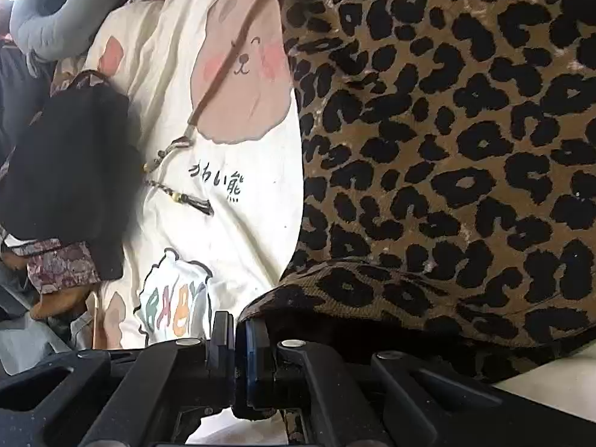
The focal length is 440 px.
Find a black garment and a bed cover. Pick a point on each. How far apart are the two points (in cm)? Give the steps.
Black garment: at (70, 184), depth ~ 56.5 cm
Bed cover: at (220, 252), depth ~ 39.0 cm
Offset in the image plane ~ 22.1 cm
Depth offset = 56.5 - 39.0 = 17.5 cm
Distance = sqrt(offset in the image plane**2 + depth offset**2) = sqrt(22.1**2 + 17.5**2) = 28.2 cm
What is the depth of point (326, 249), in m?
0.255
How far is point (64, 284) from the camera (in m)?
0.625
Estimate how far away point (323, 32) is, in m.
0.295
